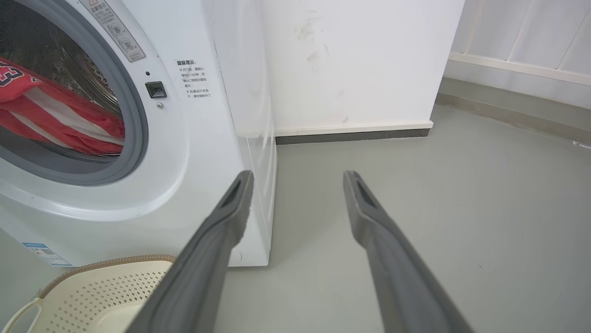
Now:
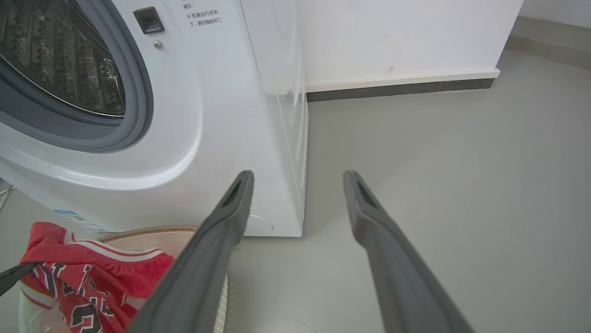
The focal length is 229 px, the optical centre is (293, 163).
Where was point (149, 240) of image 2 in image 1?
[123, 271]
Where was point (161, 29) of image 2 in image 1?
[164, 96]
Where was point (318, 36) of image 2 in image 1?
[285, 92]
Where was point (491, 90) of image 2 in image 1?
[429, 138]
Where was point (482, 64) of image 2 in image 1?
[418, 115]
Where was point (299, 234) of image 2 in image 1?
[266, 263]
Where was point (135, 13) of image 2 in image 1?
[146, 84]
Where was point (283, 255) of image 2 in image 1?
[251, 284]
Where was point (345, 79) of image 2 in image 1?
[309, 126]
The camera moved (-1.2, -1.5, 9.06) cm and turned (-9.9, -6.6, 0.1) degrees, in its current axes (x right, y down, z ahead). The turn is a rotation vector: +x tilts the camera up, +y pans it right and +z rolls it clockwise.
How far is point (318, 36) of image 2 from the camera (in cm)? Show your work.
Same point in image 1: (285, 92)
Lens distortion: small
Corrected for the turn = (285, 92) rotated by (9.9, 6.6, -0.1) degrees = (312, 45)
Disparity in y = 45 − 36 = 9 px, too small to triangulate
Estimated depth ≈ 75.3 cm
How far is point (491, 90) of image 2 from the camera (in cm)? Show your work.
Same point in image 1: (429, 138)
Lens distortion: too large to triangulate
Estimated depth ≈ 80.5 cm
